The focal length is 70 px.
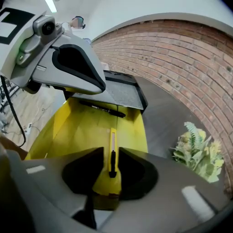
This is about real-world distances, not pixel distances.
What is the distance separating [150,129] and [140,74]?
2.632 feet

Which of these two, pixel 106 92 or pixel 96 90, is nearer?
pixel 96 90

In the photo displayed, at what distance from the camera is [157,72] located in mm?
562

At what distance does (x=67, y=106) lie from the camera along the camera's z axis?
6.00 inches

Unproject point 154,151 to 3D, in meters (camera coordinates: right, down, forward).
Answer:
(0.096, 0.088, 0.155)

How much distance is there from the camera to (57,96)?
0.733 ft

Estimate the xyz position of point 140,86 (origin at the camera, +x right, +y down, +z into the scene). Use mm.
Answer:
(182, -223, 473)

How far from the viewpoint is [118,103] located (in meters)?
0.16

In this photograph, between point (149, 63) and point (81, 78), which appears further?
point (149, 63)

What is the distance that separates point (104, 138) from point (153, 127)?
15.7 cm

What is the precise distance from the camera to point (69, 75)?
6.6 cm

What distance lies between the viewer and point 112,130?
0.16 m

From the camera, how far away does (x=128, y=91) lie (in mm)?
211

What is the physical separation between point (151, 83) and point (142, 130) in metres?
0.66

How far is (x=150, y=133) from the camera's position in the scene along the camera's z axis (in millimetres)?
191

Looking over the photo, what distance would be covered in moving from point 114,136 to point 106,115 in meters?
0.07
